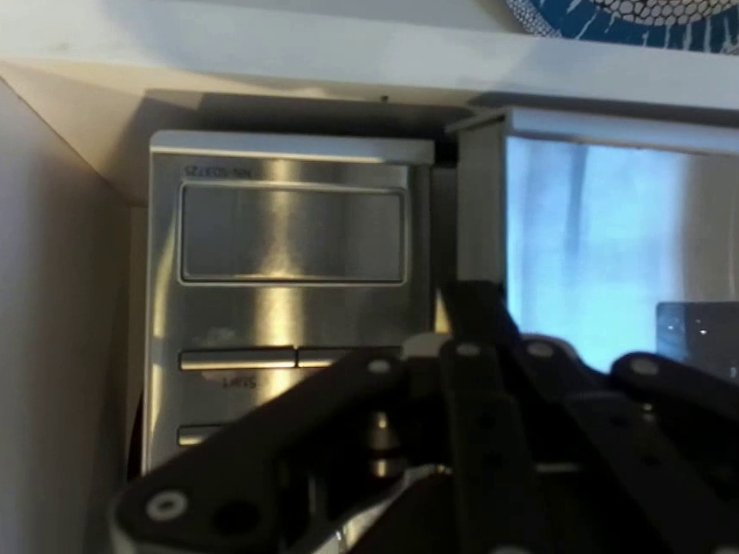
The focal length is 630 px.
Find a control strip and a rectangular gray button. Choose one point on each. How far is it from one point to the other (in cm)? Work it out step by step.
Control strip: pixel (284, 315), depth ≈ 18.5 cm
Rectangular gray button: pixel (238, 358), depth ≈ 18.2 cm
Difference in the image plane ≈ 1.8 cm
Depth difference = 18.5 - 18.2 = 0.3 cm
Straight-line distance = √(difference in the image plane² + depth difference²) = √(1.8² + 0.3²) = 1.8 cm
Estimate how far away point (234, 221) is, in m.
0.184
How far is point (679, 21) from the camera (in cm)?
62.4
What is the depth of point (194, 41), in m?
0.174
